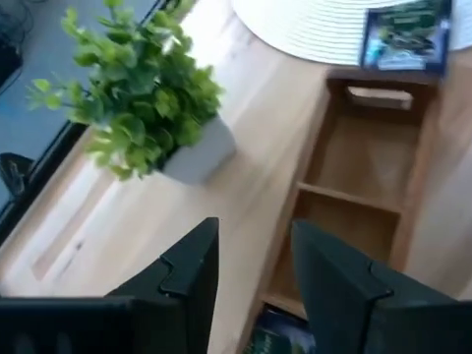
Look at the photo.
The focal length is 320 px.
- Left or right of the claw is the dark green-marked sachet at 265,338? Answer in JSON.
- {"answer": "right"}
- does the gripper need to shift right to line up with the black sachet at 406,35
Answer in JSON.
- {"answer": true}
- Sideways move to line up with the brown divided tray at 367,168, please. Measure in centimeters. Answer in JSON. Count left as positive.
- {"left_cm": -9.4}
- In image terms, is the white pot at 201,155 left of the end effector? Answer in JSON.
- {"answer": true}
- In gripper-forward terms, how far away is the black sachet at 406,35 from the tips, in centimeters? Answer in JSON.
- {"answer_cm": 19.7}
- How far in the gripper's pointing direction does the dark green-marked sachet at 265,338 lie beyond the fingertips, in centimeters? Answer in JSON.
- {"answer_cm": 5.9}
